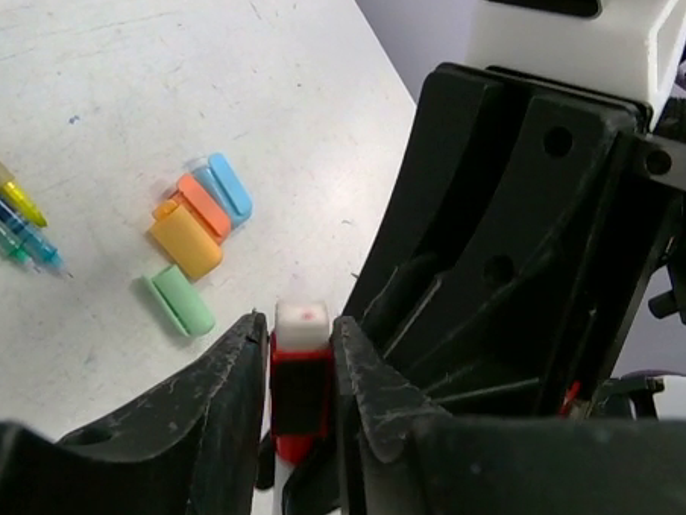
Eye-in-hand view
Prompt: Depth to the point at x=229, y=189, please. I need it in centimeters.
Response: 36.4 cm

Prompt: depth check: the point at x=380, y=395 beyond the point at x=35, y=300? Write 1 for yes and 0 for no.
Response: 0

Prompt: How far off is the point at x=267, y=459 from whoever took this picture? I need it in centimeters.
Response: 15.1 cm

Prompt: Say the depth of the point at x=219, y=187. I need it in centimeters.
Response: 35.9 cm

